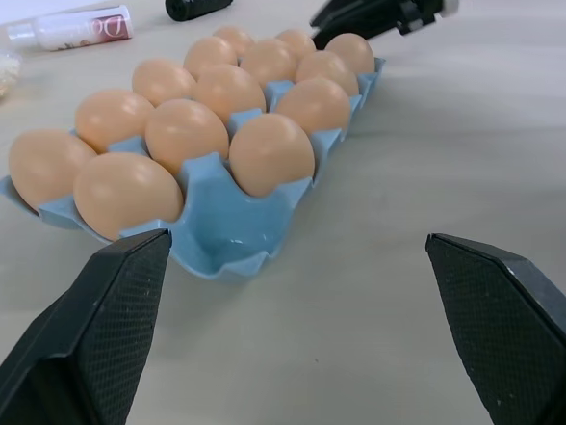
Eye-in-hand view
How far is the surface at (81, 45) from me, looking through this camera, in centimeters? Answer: 45.6 cm.
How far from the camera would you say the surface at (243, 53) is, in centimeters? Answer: 27.9 cm.
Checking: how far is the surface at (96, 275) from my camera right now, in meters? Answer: 0.068 m.
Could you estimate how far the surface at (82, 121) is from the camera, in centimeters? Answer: 18.7 cm.
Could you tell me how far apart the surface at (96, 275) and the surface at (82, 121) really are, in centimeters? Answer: 14.8 cm.
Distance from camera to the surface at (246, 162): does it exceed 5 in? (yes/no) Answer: Yes.
